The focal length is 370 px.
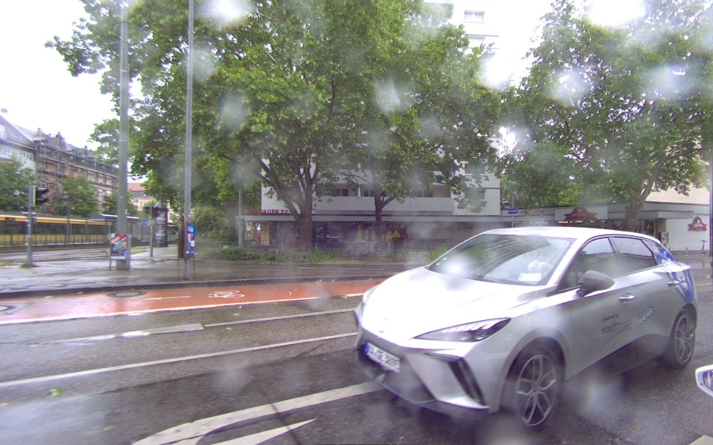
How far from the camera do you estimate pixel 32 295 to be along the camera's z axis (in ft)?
26.0

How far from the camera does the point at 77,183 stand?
67.5 meters

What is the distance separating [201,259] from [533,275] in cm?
2028

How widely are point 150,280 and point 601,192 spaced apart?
2507 centimetres

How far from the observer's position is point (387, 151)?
909 inches

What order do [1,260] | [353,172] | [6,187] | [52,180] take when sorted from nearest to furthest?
[1,260] → [353,172] → [6,187] → [52,180]

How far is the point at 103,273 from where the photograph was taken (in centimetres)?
1106

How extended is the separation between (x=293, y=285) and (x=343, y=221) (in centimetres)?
3493

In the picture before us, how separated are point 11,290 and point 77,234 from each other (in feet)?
116

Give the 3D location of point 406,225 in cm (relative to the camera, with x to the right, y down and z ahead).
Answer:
(517, 4, 3970)

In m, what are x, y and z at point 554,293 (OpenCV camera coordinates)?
(1.61, 0.54, 3.01)

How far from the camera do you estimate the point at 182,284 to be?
9430 mm

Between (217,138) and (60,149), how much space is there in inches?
2864

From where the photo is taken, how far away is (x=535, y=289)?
2.94m

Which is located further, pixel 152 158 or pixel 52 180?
pixel 52 180

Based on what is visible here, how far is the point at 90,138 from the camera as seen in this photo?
23.2 m

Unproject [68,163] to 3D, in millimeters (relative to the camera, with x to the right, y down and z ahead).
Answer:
(-56661, -11528, 71197)

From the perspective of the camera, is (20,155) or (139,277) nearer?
(139,277)

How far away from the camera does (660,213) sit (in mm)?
29255

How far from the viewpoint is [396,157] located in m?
22.2

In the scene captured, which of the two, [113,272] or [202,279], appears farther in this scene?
[113,272]

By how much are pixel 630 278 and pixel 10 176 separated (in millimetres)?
74405

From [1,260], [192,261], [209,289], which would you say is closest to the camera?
[209,289]
